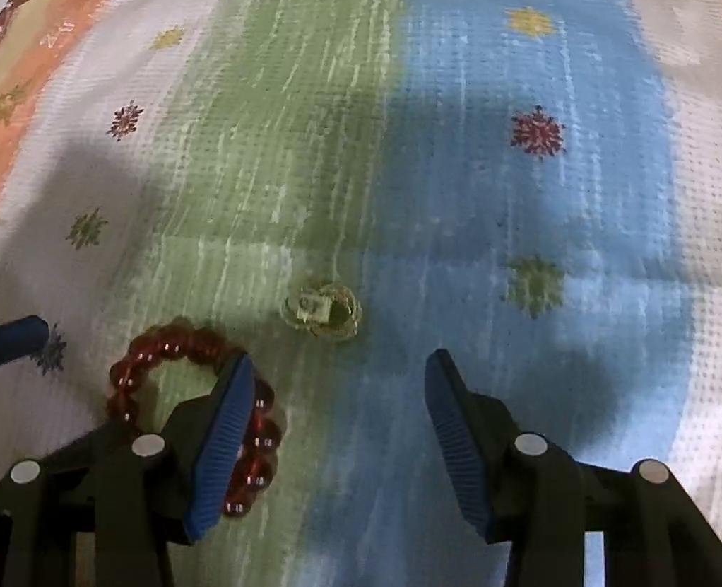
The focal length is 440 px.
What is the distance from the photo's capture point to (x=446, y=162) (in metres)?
0.150

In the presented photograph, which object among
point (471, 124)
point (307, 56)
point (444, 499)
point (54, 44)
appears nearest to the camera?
point (444, 499)

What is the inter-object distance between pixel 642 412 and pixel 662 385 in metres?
0.012

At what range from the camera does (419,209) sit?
0.483ft

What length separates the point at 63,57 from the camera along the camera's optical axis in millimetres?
211

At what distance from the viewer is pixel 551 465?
73 millimetres

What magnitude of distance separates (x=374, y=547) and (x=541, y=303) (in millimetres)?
94

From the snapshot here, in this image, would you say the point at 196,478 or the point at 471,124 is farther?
the point at 471,124

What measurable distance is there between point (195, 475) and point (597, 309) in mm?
124

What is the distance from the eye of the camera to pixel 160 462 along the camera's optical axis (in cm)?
7.1

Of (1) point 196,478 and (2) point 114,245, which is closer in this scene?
(1) point 196,478

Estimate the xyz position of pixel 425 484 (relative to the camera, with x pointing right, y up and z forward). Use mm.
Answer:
(20, -59, 124)

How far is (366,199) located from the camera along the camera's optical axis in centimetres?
15.1

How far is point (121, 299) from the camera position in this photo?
15.7 centimetres

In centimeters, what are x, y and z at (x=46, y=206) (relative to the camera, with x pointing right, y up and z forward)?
(-16.0, 4.1, 17.6)

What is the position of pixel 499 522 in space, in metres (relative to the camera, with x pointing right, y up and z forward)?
(0.025, -0.041, 0.068)

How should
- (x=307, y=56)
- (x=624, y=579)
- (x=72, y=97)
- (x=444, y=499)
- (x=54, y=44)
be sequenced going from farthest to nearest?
1. (x=54, y=44)
2. (x=72, y=97)
3. (x=307, y=56)
4. (x=444, y=499)
5. (x=624, y=579)

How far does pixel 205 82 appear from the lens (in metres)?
0.180

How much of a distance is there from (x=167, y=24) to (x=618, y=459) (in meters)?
0.299

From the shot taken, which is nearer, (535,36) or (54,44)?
(535,36)

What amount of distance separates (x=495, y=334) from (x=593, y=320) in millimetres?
34

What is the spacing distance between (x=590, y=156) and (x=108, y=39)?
27.7 centimetres

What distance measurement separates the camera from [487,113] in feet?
0.496
